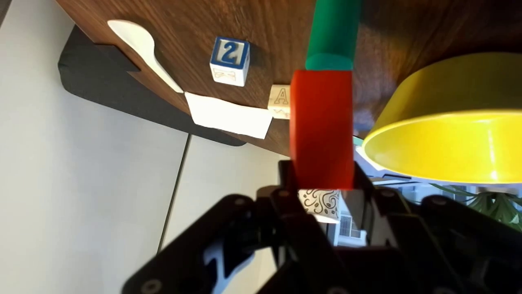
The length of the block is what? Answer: roughly 6.0 centimeters
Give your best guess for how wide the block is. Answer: roughly 3.1 centimeters
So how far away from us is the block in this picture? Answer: roughly 15.1 centimeters
